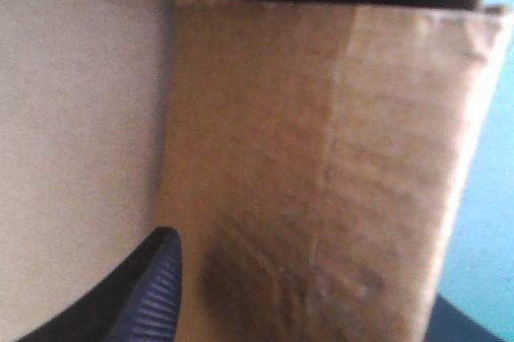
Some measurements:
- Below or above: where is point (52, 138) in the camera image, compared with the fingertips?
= above
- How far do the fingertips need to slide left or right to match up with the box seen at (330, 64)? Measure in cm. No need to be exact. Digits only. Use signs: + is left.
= -1
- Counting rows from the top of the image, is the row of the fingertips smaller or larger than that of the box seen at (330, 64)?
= larger
